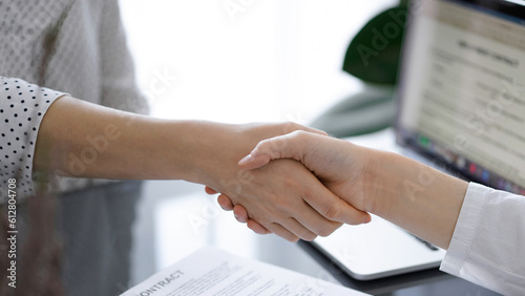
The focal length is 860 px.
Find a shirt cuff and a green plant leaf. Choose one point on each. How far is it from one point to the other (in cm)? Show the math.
Shirt cuff: at (465, 229), depth ≈ 89.9 cm
Green plant leaf: at (378, 47), depth ≈ 127.4 cm
Gap in the image plane ≈ 23.6 cm
Depth gap = 127.4 − 89.9 = 37.5 cm
Straight-line distance = √(gap in the image plane² + depth gap²) = √(23.6² + 37.5²) = 44.3 cm
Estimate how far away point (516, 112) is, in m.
1.025
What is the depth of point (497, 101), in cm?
105.1
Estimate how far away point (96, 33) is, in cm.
119.3
